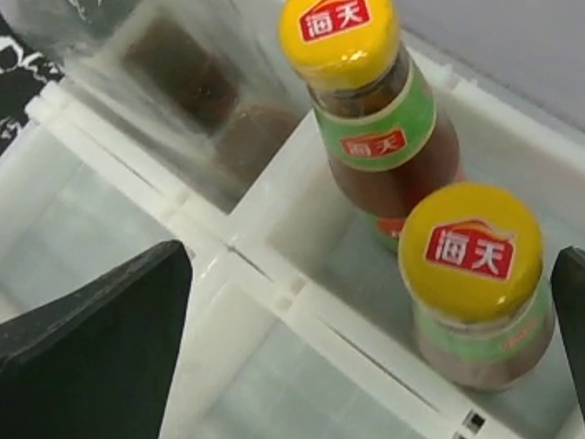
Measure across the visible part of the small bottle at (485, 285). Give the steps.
Physical size ~ 3.0 cm
Endpoints: (413, 297), (544, 276)
Size in the image = sqrt((544 - 413)**2 + (297 - 276)**2) = 133 px
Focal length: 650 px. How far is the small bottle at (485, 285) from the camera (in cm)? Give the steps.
Depth = focal length * physical size / size in the image = 650 * 3.0 / 133 = 14.7 cm
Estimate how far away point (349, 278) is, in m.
0.346
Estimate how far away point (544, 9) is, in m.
0.315
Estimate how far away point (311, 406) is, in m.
0.330
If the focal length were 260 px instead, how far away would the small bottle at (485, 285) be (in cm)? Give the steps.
Depth = focal length * physical size / size in the image = 260 * 3.0 / 133 = 5.9 cm
